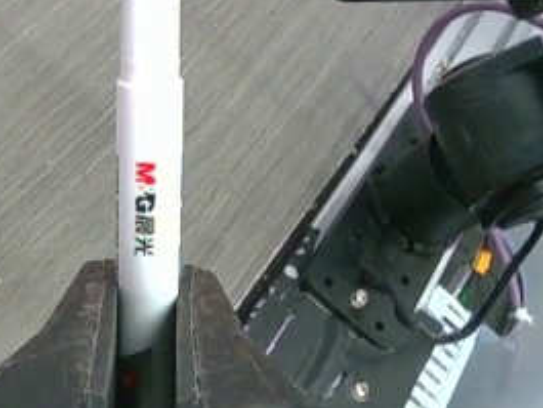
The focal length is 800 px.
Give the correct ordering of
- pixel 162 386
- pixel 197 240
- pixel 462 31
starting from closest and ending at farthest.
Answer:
pixel 162 386 → pixel 197 240 → pixel 462 31

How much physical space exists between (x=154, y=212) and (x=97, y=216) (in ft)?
1.087

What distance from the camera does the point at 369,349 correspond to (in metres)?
0.488

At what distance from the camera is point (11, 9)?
0.468 m

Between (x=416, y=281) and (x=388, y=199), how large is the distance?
0.179ft

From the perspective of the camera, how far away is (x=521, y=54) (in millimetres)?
432

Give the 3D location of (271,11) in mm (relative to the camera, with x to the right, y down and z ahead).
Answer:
(-1, -137, 576)

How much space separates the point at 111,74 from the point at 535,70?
0.780 ft

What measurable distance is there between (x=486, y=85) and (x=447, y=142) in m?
0.036

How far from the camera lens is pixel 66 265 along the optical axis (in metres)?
0.417

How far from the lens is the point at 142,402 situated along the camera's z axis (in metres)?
0.127

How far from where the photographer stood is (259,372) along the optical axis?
95 millimetres

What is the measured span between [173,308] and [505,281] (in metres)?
0.420

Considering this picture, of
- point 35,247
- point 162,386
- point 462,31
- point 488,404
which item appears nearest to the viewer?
point 162,386

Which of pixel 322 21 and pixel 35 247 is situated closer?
pixel 35 247

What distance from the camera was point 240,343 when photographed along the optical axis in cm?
10.6

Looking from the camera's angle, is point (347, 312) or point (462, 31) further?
point (462, 31)

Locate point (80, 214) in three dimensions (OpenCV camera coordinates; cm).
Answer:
(-10.5, 0.6, 43.4)

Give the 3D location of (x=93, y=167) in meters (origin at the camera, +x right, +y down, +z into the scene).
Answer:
(-0.102, -0.021, 0.451)

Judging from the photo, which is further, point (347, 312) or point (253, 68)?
point (253, 68)

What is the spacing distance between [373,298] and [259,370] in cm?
40.8

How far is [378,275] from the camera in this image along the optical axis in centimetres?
50.0

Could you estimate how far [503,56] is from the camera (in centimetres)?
43.4
